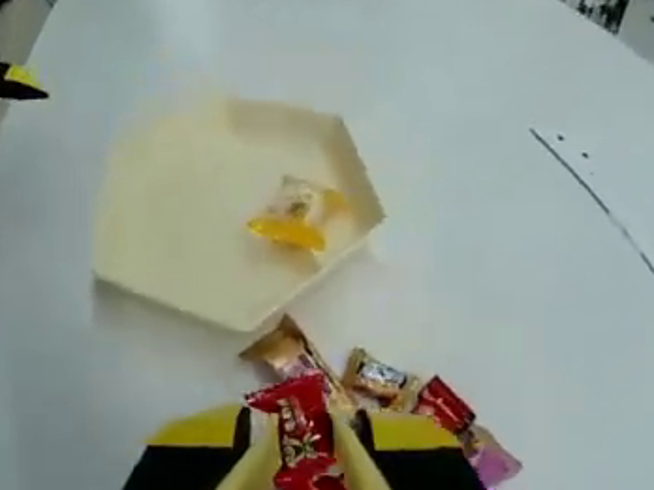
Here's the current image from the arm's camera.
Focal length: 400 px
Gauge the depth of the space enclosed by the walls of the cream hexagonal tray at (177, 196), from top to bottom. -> 3 cm.
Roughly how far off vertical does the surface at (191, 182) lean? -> 89°.
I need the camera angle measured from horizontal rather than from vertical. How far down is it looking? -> 55°.
